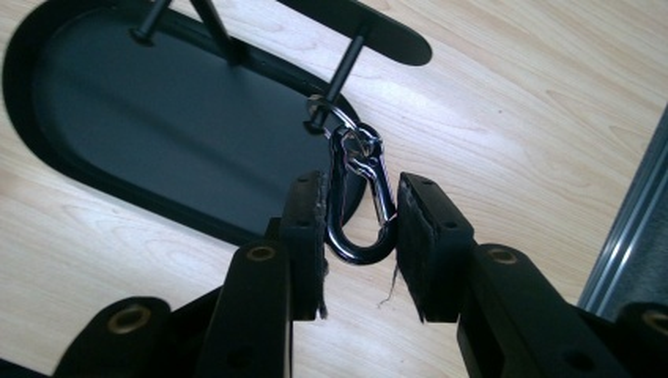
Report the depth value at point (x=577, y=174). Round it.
around 33 cm
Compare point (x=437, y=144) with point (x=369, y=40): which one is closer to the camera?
point (x=369, y=40)
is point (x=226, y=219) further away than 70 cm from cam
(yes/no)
no
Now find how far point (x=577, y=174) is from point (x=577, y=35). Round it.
around 13 cm
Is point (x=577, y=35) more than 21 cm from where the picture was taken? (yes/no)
yes
